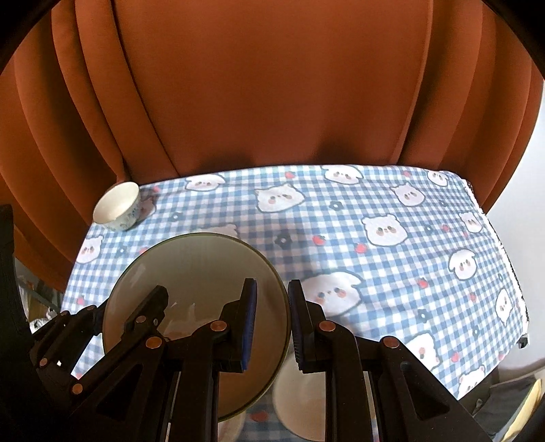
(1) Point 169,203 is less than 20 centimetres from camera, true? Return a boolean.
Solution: false
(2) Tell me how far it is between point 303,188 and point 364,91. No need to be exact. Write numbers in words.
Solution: twenty-seven centimetres
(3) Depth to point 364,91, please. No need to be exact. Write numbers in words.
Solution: thirty-four centimetres
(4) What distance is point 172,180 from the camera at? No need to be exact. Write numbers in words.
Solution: forty-nine centimetres
